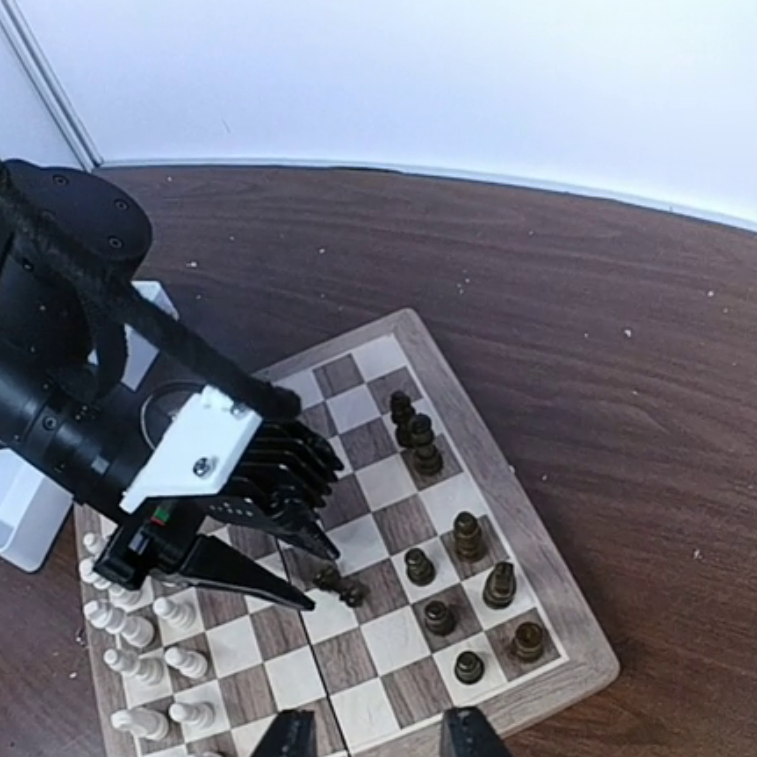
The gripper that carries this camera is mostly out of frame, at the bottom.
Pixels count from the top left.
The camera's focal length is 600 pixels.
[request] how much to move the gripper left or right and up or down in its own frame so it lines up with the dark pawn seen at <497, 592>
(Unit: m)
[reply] 0.060 metres right, 0.102 metres down
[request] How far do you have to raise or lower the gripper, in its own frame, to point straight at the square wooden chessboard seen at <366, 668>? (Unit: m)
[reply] 0.151 metres down
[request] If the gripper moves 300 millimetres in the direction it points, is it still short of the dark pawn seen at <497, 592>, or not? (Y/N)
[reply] N
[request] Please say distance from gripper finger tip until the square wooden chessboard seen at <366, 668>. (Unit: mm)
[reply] around 216 millimetres
